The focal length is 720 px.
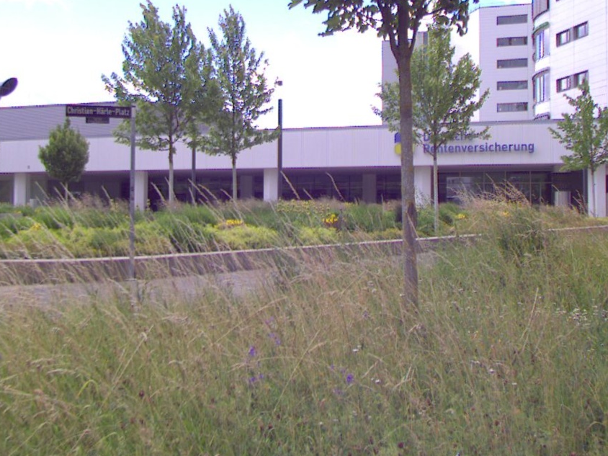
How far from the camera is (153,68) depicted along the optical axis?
19.9 m

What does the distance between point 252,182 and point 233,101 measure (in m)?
33.7

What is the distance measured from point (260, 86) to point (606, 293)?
16603 millimetres

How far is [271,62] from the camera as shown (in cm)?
2313

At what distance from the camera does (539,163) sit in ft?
147

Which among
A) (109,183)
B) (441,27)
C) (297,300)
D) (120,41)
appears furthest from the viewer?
(109,183)

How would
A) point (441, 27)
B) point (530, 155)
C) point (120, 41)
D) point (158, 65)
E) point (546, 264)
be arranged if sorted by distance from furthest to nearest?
point (530, 155)
point (120, 41)
point (158, 65)
point (546, 264)
point (441, 27)

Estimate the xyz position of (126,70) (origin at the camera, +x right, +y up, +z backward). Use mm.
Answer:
(-5100, 4315, -20102)

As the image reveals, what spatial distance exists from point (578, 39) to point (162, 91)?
129ft

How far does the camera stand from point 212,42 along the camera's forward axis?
22679 mm

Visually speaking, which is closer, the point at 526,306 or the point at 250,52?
the point at 526,306

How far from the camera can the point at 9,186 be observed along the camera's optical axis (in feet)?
185

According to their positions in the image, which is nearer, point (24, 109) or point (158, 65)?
point (158, 65)

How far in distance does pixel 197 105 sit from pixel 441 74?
22.9 ft

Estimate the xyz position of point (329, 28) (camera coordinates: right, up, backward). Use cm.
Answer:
(22, 168, -619)

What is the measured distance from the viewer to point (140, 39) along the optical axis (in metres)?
19.5

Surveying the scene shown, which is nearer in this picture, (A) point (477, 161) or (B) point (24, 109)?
(A) point (477, 161)

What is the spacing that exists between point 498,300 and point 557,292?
3.67 ft

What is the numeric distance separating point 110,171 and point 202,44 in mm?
30606

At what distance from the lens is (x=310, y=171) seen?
177ft

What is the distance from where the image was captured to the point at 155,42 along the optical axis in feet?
63.0

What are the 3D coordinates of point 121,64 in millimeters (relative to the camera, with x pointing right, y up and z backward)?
(-5212, 4481, -19965)

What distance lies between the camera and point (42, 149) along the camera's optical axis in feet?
135
